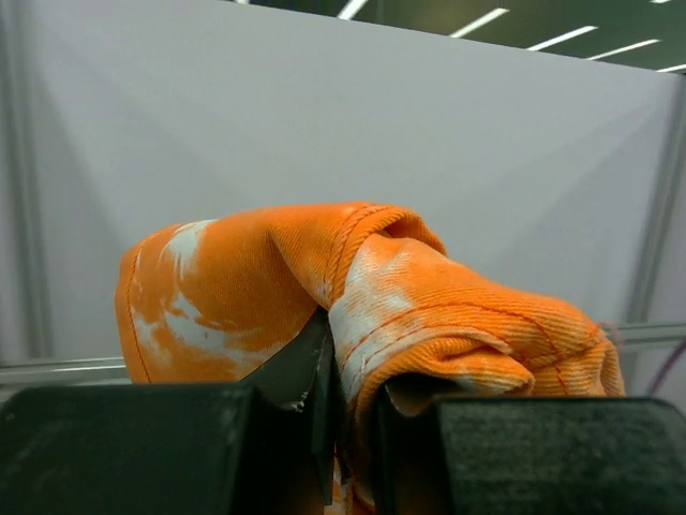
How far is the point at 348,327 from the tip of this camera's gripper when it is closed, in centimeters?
5.5

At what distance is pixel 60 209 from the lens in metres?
0.56

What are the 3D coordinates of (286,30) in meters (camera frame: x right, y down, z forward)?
(-0.084, -0.309, 0.566)

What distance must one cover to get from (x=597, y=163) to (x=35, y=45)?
2.868 ft

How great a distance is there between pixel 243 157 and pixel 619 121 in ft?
2.17

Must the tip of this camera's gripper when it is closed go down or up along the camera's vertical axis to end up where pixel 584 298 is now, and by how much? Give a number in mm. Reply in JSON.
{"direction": "down", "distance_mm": 64}

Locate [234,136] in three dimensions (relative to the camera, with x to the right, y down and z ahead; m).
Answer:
(-0.160, -0.170, 0.586)

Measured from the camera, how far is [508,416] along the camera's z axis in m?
0.03

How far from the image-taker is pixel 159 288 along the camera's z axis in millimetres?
153

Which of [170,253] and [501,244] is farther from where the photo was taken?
[501,244]

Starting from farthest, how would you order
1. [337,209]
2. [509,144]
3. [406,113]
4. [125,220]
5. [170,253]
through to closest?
1. [509,144]
2. [406,113]
3. [125,220]
4. [170,253]
5. [337,209]

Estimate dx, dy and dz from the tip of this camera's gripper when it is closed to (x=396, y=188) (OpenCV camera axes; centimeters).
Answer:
(7.5, -13.1, 52.4)

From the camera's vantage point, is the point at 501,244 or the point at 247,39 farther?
the point at 501,244

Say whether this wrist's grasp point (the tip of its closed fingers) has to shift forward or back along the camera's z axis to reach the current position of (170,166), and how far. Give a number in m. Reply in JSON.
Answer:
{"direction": "forward", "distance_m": 0.427}

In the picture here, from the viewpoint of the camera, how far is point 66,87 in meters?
0.52

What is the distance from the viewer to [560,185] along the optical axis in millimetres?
754

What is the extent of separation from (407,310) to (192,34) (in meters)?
0.58

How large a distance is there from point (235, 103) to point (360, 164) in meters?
0.20

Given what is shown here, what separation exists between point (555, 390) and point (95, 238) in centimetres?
64.2

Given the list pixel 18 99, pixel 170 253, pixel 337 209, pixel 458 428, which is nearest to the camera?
pixel 458 428

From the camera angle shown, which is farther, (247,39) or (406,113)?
(406,113)

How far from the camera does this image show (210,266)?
0.464 feet

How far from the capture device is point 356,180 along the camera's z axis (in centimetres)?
65.2

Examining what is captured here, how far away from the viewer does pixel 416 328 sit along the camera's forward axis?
3.27 inches

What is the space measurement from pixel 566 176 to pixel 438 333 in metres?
0.79

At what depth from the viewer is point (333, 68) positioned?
1.955 feet

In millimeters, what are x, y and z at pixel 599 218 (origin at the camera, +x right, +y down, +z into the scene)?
(484, -77, 799)
